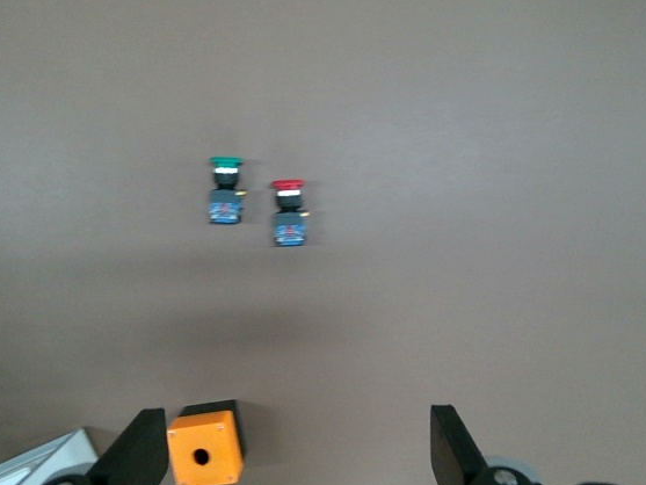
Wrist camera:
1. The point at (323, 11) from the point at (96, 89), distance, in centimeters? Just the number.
28.7
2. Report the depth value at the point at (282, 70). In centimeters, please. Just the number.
53.5
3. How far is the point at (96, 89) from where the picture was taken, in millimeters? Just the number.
546
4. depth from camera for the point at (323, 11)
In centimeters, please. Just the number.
52.5
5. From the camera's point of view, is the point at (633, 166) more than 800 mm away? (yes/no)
no
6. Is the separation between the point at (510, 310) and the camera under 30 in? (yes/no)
yes
